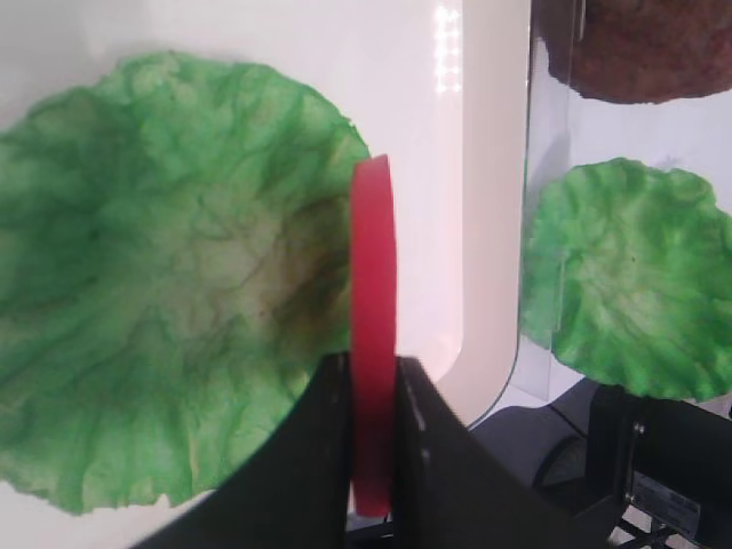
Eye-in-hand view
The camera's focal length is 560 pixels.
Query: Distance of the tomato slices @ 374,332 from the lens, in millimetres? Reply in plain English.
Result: The camera is 105mm from the tomato slices @ 374,332.
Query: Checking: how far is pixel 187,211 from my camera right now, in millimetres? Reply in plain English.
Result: Around 139mm.
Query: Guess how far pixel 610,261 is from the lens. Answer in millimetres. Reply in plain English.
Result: 270mm, roughly.
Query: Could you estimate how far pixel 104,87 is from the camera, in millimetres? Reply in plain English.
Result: About 119mm from the camera.
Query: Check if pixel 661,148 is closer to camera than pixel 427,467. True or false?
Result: false
